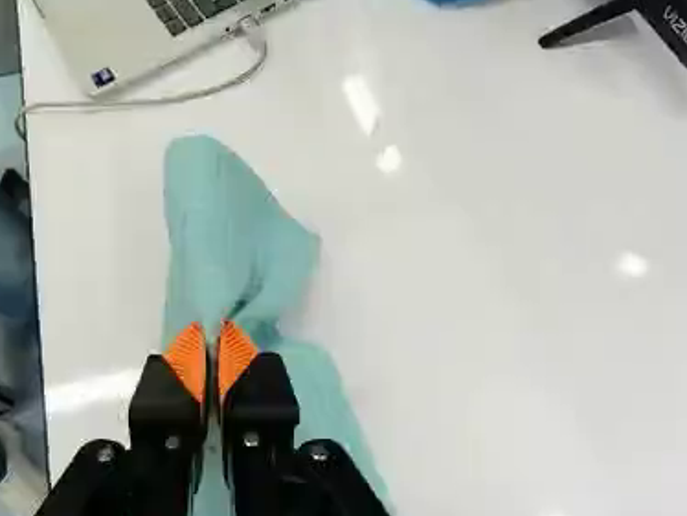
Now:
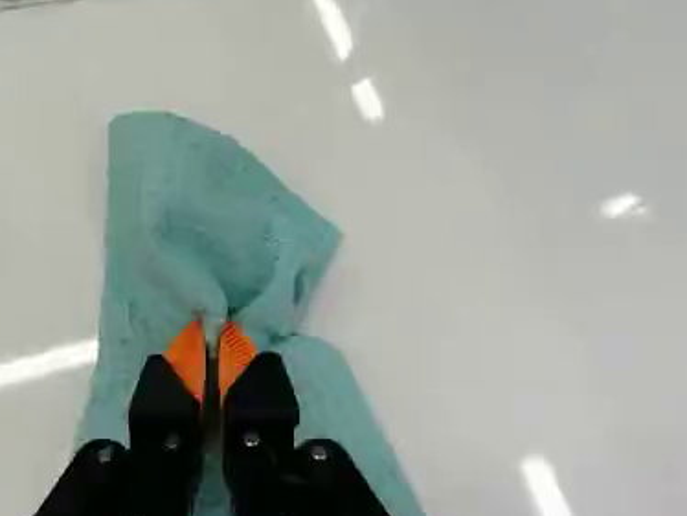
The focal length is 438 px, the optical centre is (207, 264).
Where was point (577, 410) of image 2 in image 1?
[563, 466]
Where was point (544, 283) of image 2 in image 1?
[536, 360]
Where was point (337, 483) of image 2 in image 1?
on the gripper
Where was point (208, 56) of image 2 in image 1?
[261, 159]
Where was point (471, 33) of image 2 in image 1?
[475, 150]
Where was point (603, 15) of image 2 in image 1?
[585, 137]
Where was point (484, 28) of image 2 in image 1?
[486, 145]
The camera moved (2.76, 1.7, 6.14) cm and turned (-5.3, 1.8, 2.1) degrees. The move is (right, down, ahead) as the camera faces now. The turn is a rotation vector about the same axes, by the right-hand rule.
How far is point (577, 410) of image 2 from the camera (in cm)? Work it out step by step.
Match in image 1: (563, 466)
Lens distortion: small
Without the rotation = (563, 466) rotated by (5.3, -1.8, -2.1) degrees = (535, 403)
Parallax in x = 535 - 577 = -42 px
Pixels from centre = 535 - 207 = 328 px
Depth = (focal length * move right - pixels from centre * move ahead) / parallax = (438 * 2.76 - 328 * 6.14) / (-42) = (1208.88 - 2013.92) / (-42) = -805.04 / (-42) = 19.2 cm
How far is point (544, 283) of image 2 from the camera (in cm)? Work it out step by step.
Match in image 1: (536, 360)
Lens distortion: small
Without the rotation = (536, 360) rotated by (5.3, -1.8, -2.1) degrees = (513, 305)
Parallax in x = 513 - 544 = -31 px
Pixels from centre = 513 - 207 = 306 px
Depth = (focal length * move right - pixels from centre * move ahead) / parallax = (438 * 2.76 - 306 * 6.14) / (-31) = (1208.88 - 1878.84) / (-31) = -669.96 / (-31) = 21.6 cm
